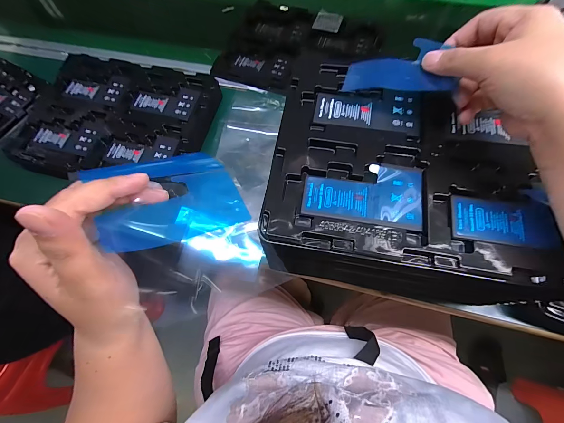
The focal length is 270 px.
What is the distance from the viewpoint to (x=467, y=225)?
9.07 inches

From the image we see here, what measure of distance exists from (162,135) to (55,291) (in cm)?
30.6

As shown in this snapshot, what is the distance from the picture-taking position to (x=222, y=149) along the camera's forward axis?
1.425 ft

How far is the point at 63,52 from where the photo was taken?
526mm

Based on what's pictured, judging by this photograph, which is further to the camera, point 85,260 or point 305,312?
point 305,312

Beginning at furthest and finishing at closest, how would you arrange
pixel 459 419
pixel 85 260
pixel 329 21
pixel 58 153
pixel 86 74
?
pixel 329 21, pixel 86 74, pixel 58 153, pixel 459 419, pixel 85 260

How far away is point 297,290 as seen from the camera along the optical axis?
0.894 m

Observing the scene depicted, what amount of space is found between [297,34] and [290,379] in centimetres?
57.3

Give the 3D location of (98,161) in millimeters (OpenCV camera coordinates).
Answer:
(-272, -73, 391)

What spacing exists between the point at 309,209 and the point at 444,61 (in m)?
0.166

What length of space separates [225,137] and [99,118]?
0.200 metres

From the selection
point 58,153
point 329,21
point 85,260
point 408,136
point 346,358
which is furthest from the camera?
point 329,21

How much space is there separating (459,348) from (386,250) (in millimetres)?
1025

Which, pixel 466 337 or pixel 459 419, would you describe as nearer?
pixel 459 419

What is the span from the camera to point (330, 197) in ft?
0.789

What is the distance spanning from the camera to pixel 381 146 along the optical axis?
25.5 cm

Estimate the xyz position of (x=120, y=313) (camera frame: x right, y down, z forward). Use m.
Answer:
(-0.113, 0.072, 0.184)

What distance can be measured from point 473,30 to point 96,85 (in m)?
0.520

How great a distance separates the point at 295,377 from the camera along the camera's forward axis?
29.9 cm

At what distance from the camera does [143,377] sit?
0.222 meters

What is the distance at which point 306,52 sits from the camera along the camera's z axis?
50.8 centimetres

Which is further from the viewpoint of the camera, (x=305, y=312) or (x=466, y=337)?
(x=466, y=337)

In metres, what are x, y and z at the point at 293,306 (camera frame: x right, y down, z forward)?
(0.023, 0.202, 0.566)
